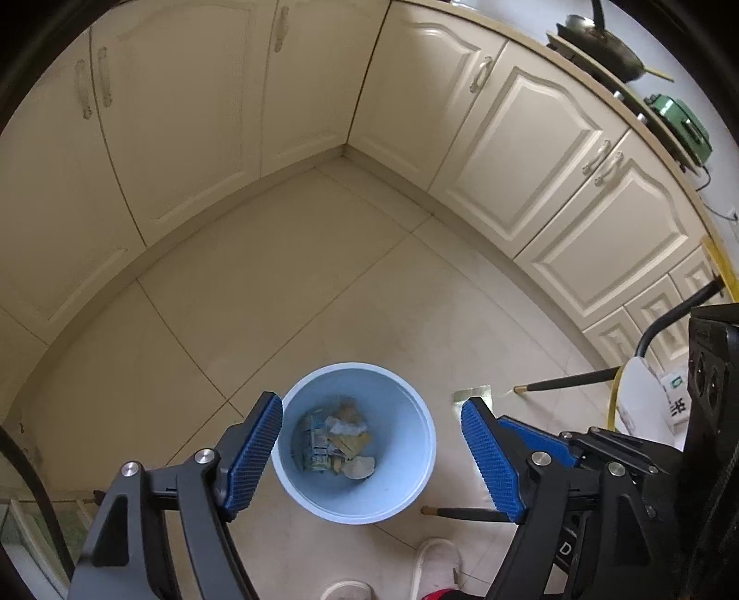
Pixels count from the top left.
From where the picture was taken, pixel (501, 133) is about 66.5 centimeters away.
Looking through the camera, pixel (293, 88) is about 58.2 centimeters away.
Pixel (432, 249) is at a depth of 95.2 centimeters.
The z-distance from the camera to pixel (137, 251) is 56.0 centimeters.
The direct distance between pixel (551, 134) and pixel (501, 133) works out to 15.8 centimeters.
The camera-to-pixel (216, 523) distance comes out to 5.0 centimeters.
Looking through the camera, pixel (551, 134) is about 56.5 centimeters away.
